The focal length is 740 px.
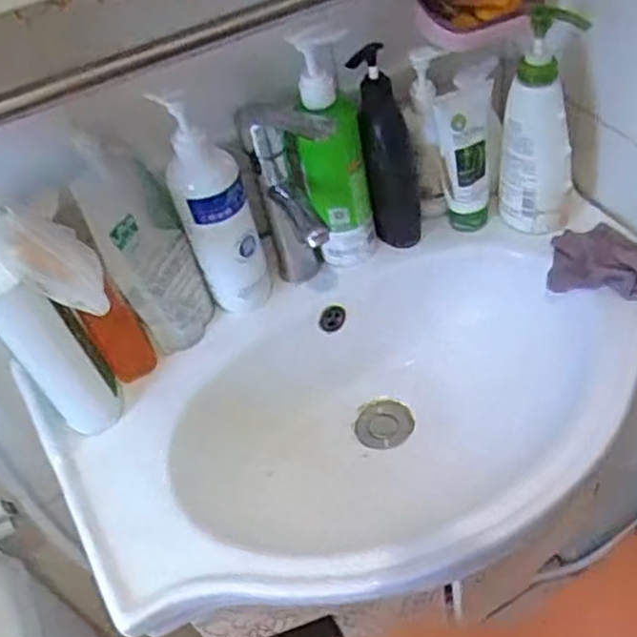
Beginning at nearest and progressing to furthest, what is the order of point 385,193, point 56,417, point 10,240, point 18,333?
point 10,240, point 18,333, point 56,417, point 385,193

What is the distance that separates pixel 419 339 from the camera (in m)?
0.850

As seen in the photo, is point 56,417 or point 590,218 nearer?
point 56,417

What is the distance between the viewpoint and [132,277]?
0.705 metres

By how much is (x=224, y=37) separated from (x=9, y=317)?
273mm

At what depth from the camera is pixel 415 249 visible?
2.731 ft

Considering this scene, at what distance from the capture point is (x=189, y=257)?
769 mm

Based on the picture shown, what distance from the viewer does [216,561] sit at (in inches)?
23.95

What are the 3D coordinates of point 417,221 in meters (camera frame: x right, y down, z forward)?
(0.111, -0.105, 0.821)

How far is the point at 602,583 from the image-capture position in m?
0.313

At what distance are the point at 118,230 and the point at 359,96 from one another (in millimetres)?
263

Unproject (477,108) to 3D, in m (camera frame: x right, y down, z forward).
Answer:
(0.162, -0.210, 0.752)

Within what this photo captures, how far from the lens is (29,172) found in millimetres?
651

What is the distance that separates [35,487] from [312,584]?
1.553ft

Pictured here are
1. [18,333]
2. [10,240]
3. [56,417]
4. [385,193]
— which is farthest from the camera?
[385,193]

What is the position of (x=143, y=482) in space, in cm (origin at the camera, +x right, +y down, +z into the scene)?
(-15.8, 15.1, 68.3)

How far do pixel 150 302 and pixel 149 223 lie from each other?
0.075 meters

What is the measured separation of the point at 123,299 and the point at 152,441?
5.43 inches

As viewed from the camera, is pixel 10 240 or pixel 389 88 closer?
pixel 10 240

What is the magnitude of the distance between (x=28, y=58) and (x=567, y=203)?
52.2cm

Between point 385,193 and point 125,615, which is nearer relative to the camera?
point 125,615

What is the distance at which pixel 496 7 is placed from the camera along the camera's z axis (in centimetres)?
72.9

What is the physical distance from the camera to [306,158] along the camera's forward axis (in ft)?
2.411
